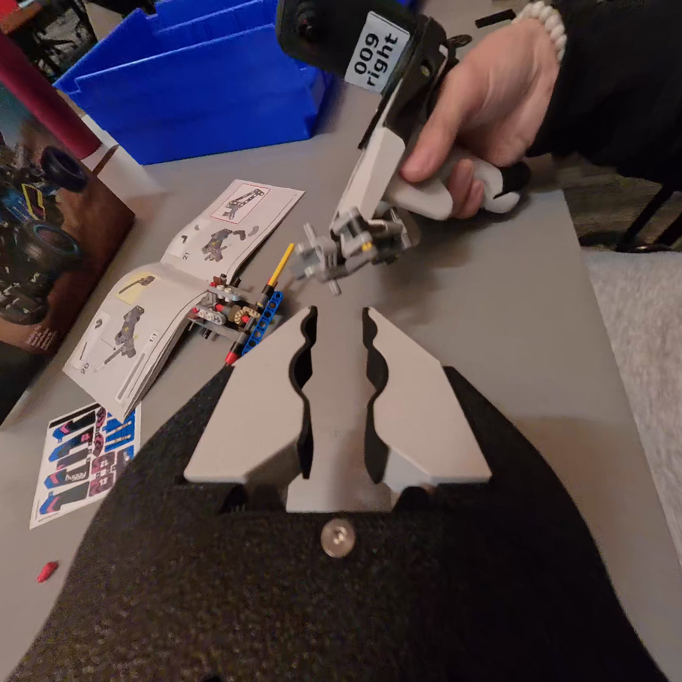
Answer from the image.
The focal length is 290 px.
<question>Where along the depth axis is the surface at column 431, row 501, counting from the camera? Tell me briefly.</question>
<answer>Maybe 6.3 cm.</answer>
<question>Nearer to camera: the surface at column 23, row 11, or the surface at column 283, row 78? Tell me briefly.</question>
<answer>The surface at column 283, row 78.</answer>
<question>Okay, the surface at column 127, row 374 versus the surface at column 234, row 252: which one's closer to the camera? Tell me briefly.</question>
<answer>Looks like the surface at column 127, row 374.</answer>
